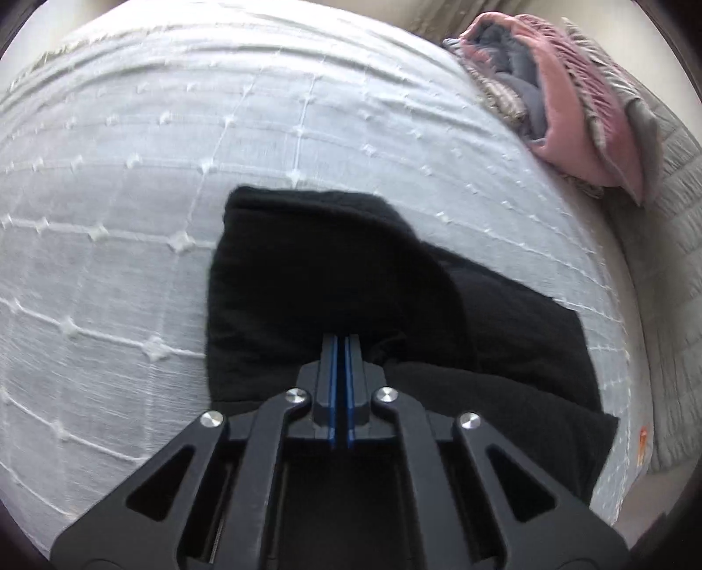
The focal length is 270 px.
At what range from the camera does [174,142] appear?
172 mm

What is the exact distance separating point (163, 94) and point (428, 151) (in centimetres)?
30.9

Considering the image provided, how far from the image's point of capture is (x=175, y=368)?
0.383 ft

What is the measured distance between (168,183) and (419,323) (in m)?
0.188

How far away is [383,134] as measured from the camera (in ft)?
0.867

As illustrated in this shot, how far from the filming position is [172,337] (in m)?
0.123

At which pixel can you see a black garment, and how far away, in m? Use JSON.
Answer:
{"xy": [307, 272], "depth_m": 0.123}

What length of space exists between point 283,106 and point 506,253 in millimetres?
282

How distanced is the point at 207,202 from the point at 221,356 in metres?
0.105

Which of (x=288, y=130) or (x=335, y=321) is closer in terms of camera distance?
(x=335, y=321)

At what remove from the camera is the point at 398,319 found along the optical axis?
12.5 cm

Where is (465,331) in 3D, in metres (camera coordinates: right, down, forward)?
(0.067, 0.028, 0.131)

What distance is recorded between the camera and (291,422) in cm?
6.9

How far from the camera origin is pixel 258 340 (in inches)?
4.70

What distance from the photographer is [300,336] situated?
121 mm

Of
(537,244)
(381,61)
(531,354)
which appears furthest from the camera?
(381,61)

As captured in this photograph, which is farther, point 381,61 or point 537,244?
point 381,61

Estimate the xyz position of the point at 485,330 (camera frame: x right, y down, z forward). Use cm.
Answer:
(8.6, 3.1, 14.3)

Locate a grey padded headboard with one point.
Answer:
[671, 219]

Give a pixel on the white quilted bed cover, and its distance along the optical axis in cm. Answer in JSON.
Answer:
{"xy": [132, 176], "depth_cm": 14.8}
